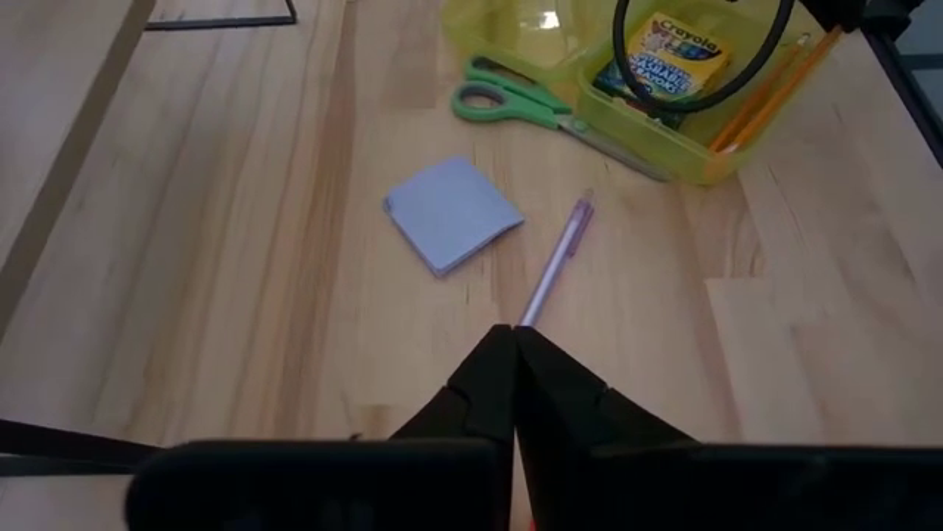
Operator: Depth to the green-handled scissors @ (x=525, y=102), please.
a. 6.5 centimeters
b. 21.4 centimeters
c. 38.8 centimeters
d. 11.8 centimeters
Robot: c
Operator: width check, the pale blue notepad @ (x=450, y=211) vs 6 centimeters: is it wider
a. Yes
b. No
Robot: a
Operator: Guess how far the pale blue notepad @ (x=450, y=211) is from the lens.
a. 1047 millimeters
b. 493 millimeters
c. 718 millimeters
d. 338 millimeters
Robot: d
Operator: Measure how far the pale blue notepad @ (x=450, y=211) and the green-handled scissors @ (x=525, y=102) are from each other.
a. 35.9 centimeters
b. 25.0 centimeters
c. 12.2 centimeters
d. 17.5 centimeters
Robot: c
